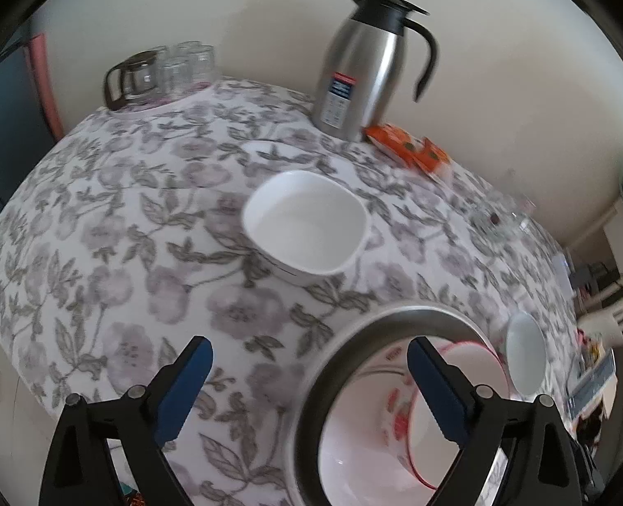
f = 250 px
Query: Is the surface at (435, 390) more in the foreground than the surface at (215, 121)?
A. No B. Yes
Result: B.
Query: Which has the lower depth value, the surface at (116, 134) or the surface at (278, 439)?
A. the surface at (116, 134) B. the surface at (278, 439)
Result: B.
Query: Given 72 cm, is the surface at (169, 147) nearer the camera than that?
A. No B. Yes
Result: B.
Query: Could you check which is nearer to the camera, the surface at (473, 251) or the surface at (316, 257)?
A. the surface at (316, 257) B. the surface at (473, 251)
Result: A.
